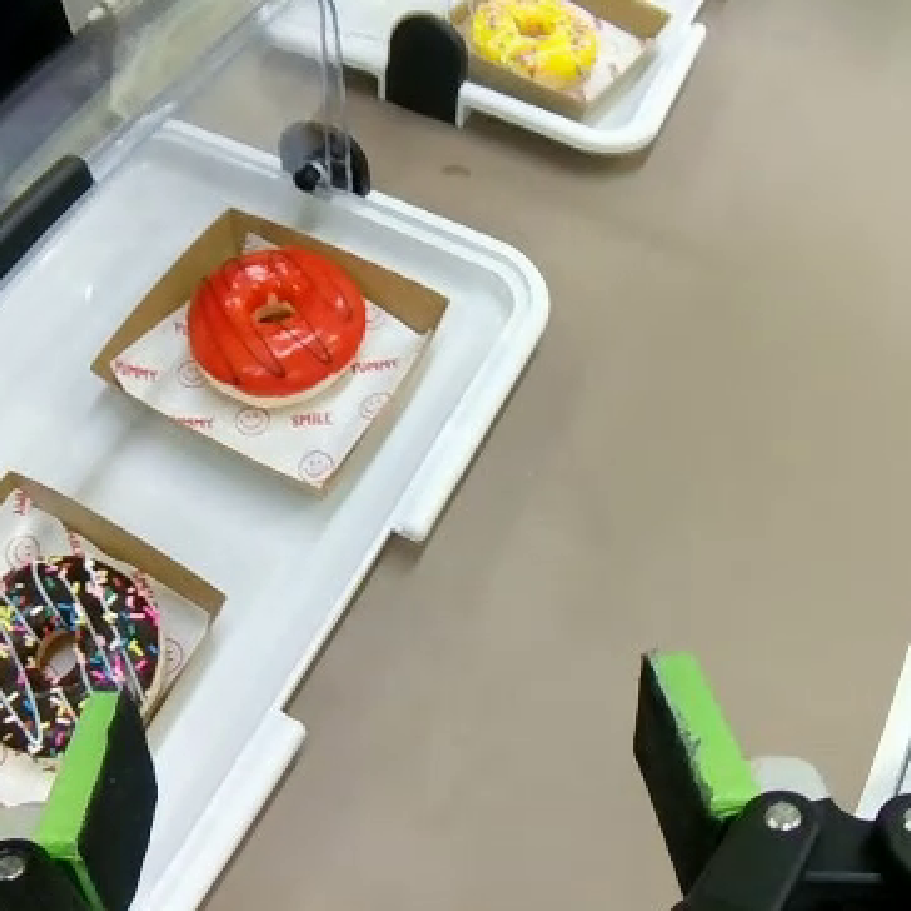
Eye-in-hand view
### If the cardboard tray seen at (624, 11) stays put, which way does the donut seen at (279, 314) go to reach it, right or left? Format: JSON
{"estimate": "right"}

### Is the donut too wide to fit between the fingers when they open to 7 inches? Format: JSON
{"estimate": false}

### Up or down in the image: which way must the cardboard tray seen at (624, 11) move to reach the donut? Format: JSON
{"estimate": "down"}

